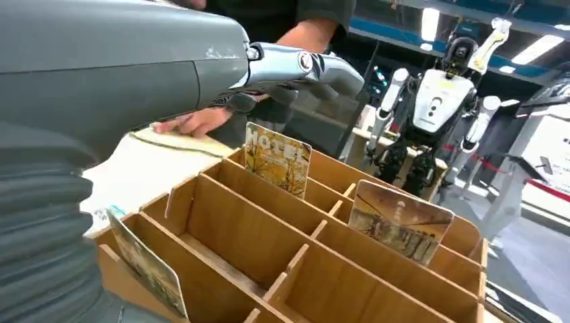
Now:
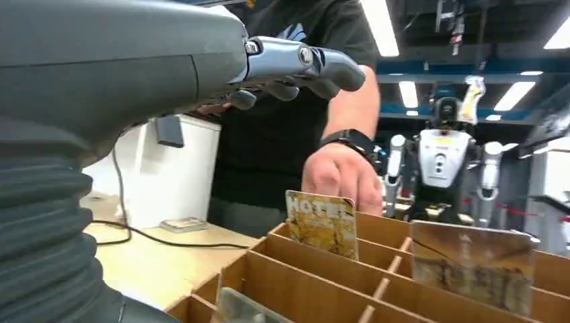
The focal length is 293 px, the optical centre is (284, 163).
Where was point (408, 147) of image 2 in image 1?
[409, 83]
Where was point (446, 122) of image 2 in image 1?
[455, 66]
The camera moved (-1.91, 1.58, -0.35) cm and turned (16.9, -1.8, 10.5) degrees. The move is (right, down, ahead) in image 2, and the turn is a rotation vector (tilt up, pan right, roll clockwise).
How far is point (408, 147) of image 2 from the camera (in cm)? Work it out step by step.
Match in image 1: (409, 83)
Lens distortion: small
With the camera's turn undone = (409, 83) rotated by (-16.9, 1.8, -10.5) degrees = (406, 149)
Parallax in x = 406 - 408 = -2 px, too small to triangulate
Depth by eye ≈ 206.6 cm
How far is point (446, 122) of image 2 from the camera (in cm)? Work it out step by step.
Match in image 1: (455, 66)
Lens distortion: small
With the camera's turn undone = (455, 66) rotated by (-16.9, 1.8, -10.5) degrees = (444, 126)
Parallax in y = 126 - 122 = 4 px, too small to triangulate
Depth by eye ≈ 197.6 cm
